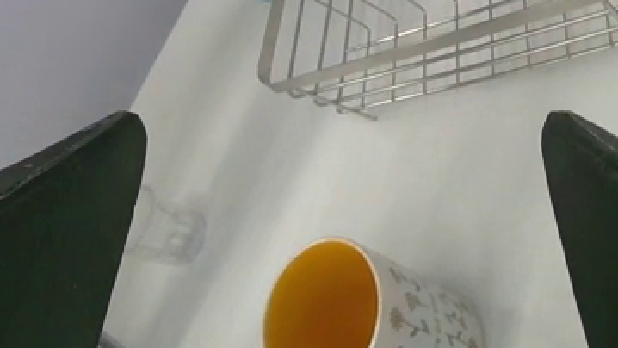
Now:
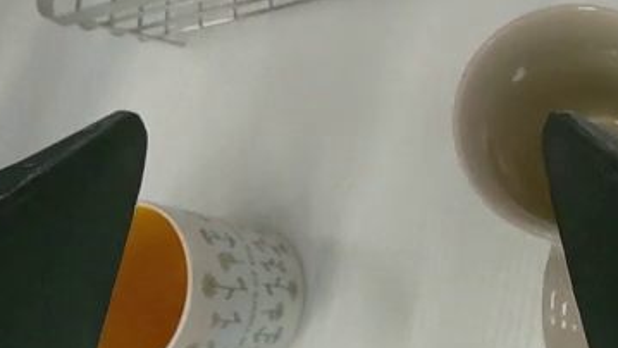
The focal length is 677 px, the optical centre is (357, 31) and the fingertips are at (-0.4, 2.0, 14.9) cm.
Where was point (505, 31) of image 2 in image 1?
out of view
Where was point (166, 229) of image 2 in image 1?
[361, 264]
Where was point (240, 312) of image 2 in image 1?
out of view
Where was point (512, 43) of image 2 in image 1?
out of view
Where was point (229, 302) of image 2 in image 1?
[413, 340]
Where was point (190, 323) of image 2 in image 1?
out of view
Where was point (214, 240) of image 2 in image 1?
[401, 280]
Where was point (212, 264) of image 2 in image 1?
[399, 300]
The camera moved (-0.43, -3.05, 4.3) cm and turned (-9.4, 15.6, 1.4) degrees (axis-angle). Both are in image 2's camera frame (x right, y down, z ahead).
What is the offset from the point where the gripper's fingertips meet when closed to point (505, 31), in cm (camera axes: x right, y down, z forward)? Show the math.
Match in image 1: out of view, so can't triangulate
Depth by eye ≈ 28.1 cm
Right of the camera = (x - centre x) × depth / focal length = (505 - 357) × 28.1 / 677 = 6.1 cm
Down from the camera = (y - centre y) × depth / focal length = (31 - 31) × 28.1 / 677 = 0.0 cm
From the fingertips = (right, down, depth) - fingertips = (6.1, 0.0, 28.1) - (-0.4, 2.0, 14.9) = (6.5, -2.0, 13.2) cm
Would closing now pinch that exact spot? no
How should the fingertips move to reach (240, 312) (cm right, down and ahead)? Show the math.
Match in image 1: out of view, so can't triangulate
Depth by eye ≈ 35.0 cm
Right of the camera = (x - centre x) × depth / focal length = (240 - 357) × 35.0 / 677 = -6.0 cm
Down from the camera = (y - centre y) × depth / focal length = (312 - 31) × 35.0 / 677 = 14.5 cm
From the fingertips = (right, down, depth) - fingertips = (-6.0, 14.5, 35.0) - (-0.4, 2.0, 14.9) = (-5.6, 12.5, 20.1) cm
Would closing now pinch that exact spot? no
